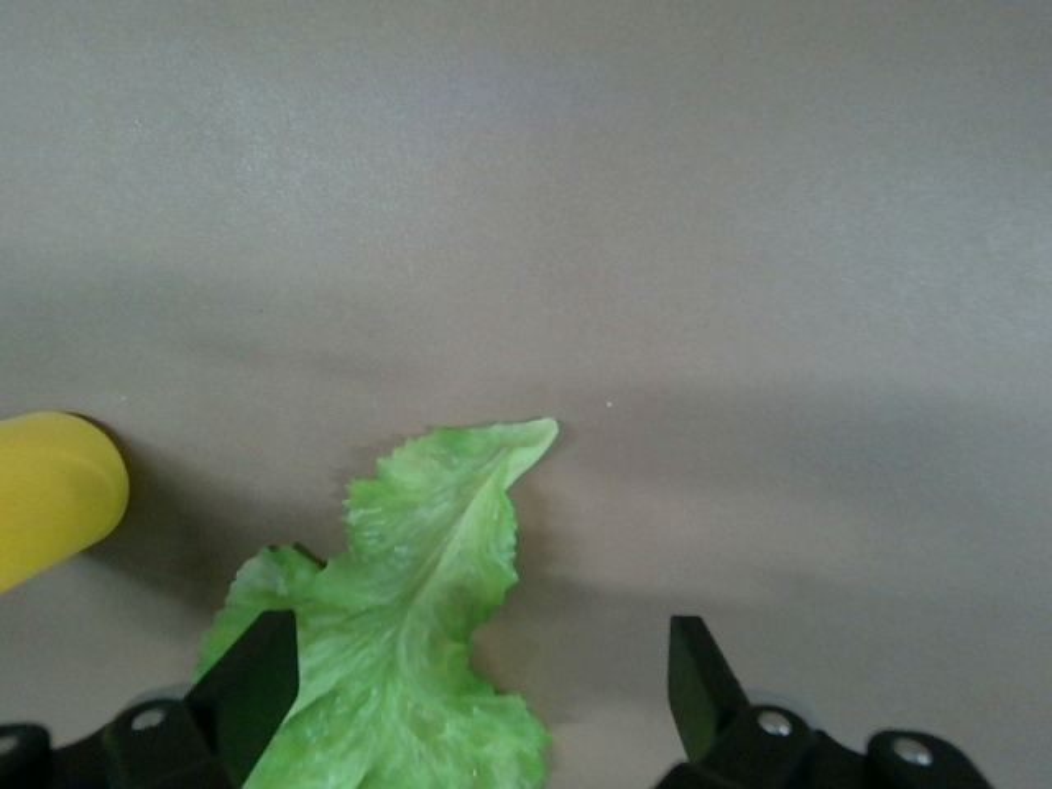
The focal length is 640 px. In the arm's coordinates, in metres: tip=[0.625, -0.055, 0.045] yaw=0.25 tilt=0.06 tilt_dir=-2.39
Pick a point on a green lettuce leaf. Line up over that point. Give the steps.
Green lettuce leaf: at (392, 714)
Spot straight below the gripper: (496, 588)
Error right in the picture: about -0.039 m
Error up in the picture: about -0.054 m
Picture right, in the arm's axes = (cos(yaw), sin(yaw)) = (cos(0.25), sin(0.25)) = (0.969, 0.247)
Picture up, in the arm's axes = (-sin(yaw), cos(yaw)) = (-0.247, 0.969)
Move = error right * picture right + error up * picture up = -0.039 * (0.969, 0.247) + (-0.054) * (-0.247, 0.969) = (-0.024, -0.062) m
New position = tip + move = (0.625, -0.055) + (-0.024, -0.062) = (0.601, -0.117) m
Length of the move = sqrt((-0.024)^2 + (-0.062)^2) = 0.066 m
Already lined up (within 0.02 m)? 0.066 >= 0.02, so no
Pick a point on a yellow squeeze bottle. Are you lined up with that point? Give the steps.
Yellow squeeze bottle: at (63, 475)
Spot straight below the gripper: (496, 588)
Error right in the picture: about -0.127 m
Error up in the picture: about 0.035 m
Picture right, in the arm's axes = (cos(yaw), sin(yaw)) = (cos(0.25), sin(0.25)) = (0.969, 0.247)
Picture up, in the arm's axes = (-sin(yaw), cos(yaw)) = (-0.247, 0.969)
Move = error right * picture right + error up * picture up = -0.127 * (0.969, 0.247) + 0.035 * (-0.247, 0.969) = (-0.132, 0.003) m
New position = tip + move = (0.625, -0.055) + (-0.132, 0.003) = (0.493, -0.052) m
Length of the move = sqrt((-0.132)^2 + 0.003^2) = 0.132 m
Lined up (within 0.02 m)? 0.132 >= 0.02, so no
